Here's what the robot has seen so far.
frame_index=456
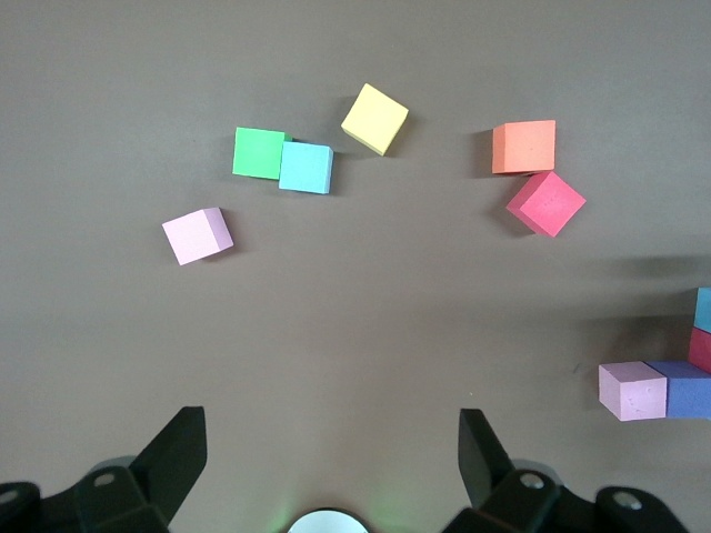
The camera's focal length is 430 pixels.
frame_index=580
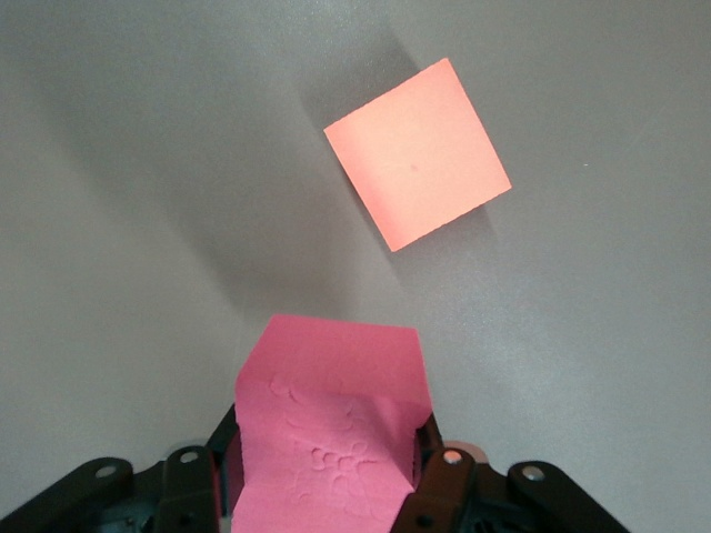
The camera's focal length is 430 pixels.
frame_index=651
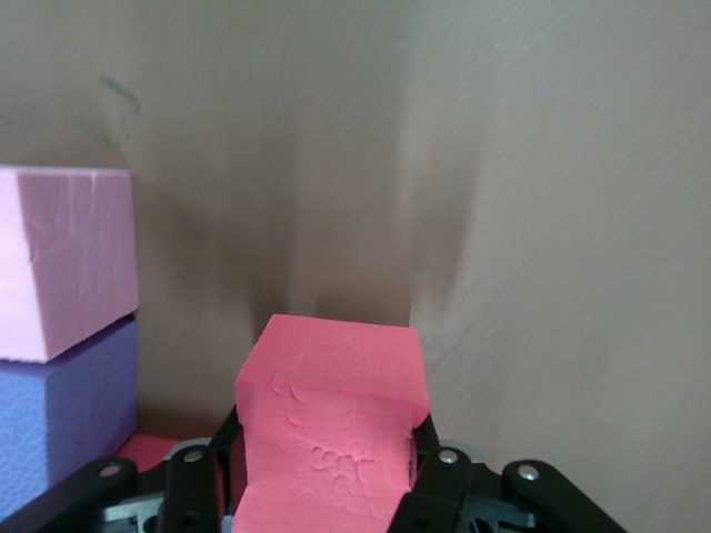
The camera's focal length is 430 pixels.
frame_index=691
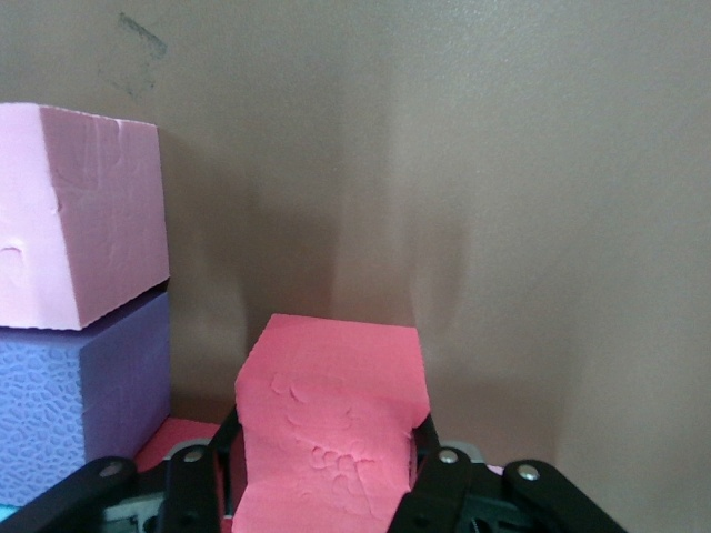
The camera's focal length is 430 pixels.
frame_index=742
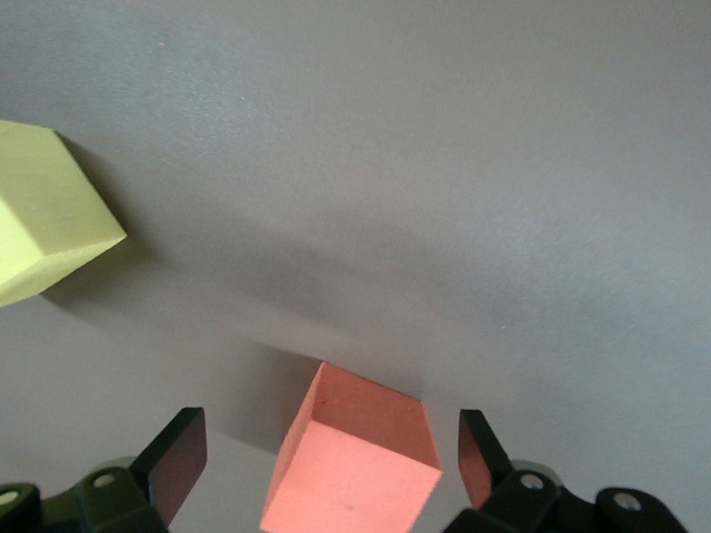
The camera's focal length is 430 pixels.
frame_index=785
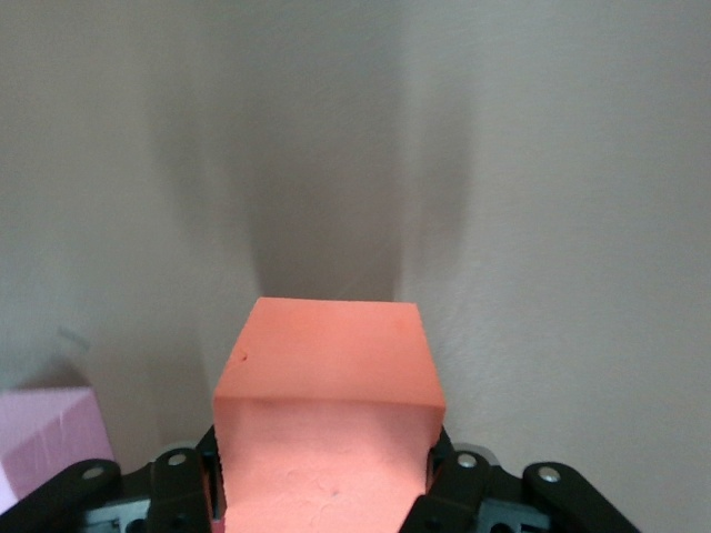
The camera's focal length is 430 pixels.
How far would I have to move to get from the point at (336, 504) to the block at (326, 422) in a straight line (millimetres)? 29
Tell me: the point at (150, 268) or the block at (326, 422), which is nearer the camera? block at (326, 422)
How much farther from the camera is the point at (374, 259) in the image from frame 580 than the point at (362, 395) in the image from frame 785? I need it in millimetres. 143
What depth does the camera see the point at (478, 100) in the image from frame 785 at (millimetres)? 184
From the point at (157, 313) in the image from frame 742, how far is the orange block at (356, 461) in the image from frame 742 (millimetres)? 130
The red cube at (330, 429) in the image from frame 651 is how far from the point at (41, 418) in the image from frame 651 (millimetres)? 102
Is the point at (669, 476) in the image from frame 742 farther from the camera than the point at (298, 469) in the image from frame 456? Nope.
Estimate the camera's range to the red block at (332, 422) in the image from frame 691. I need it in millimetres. 133
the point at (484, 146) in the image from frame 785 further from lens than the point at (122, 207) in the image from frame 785 Nope.
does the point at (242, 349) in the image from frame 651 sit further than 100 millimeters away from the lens Yep.
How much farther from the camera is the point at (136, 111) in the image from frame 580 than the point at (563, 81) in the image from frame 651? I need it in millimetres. 69
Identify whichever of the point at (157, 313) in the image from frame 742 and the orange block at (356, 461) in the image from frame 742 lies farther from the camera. point at (157, 313) in the image from frame 742
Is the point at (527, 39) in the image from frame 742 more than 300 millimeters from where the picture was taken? Nope.
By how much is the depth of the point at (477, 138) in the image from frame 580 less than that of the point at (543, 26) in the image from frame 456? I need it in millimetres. 381
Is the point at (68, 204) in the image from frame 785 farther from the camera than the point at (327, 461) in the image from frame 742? Yep.
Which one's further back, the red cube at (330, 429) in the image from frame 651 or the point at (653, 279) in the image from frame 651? point at (653, 279) in the image from frame 651
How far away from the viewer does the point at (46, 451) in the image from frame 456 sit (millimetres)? 709
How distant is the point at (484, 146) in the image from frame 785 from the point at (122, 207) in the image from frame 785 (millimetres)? 179
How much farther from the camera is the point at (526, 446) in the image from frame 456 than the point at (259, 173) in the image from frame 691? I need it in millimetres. 507
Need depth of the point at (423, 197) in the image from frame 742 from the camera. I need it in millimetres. 217
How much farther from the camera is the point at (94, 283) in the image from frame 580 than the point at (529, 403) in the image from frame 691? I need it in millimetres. 72
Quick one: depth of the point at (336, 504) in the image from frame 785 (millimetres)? 122
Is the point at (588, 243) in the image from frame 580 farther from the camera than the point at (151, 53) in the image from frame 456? Nope.
